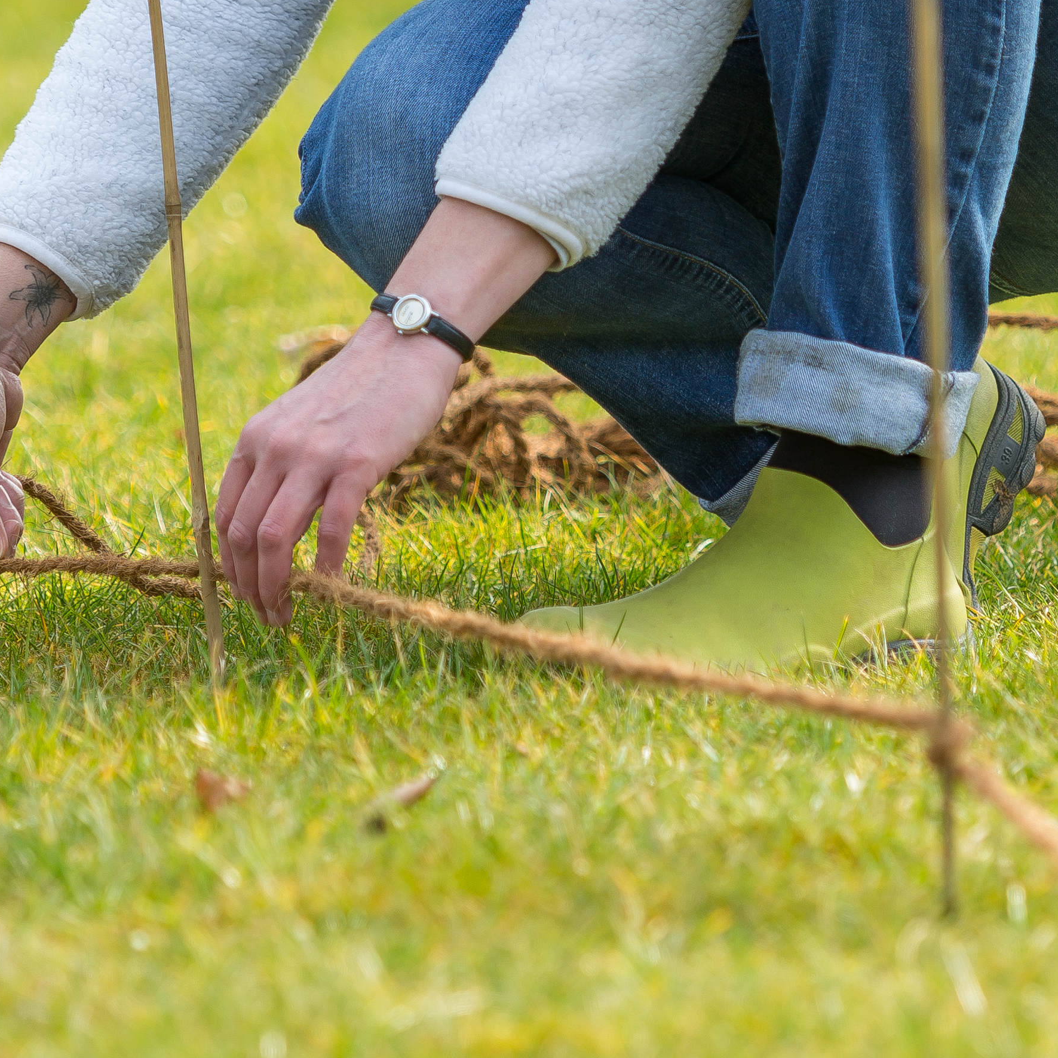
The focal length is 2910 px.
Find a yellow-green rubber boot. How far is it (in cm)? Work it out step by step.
Pixel: (823, 566)
Opposite edges: (525, 625), (1034, 469)
Apparent span = √((1034 - 525)² + (625 - 469)²) = 532 px
Physical span ≈ 26.1 cm
Depth = focal length × physical span / apparent span = 2910 × 26.1 / 532 = 142.8 cm
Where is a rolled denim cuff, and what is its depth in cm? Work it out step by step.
Pixel: (844, 392)
Opposite edges: (738, 373), (963, 414)
Apparent span = √((963 - 738)² + (414 - 373)²) = 229 px
Physical span ≈ 10.9 cm
Depth = focal length × physical span / apparent span = 2910 × 10.9 / 229 = 138.5 cm
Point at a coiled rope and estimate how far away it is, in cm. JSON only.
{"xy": [626, 465], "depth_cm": 182.9}
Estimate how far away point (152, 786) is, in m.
1.296
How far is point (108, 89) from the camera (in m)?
1.451
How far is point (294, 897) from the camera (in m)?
1.187
